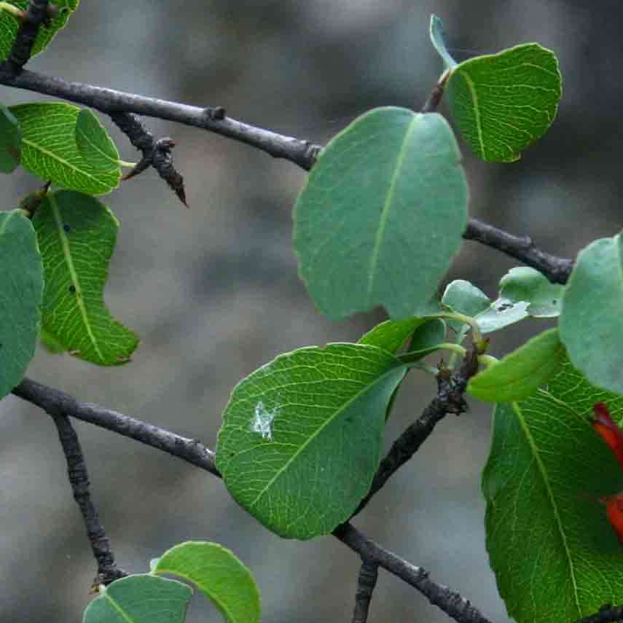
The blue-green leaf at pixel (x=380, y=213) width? 1.6cm
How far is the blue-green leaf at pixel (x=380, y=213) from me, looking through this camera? 19.3cm
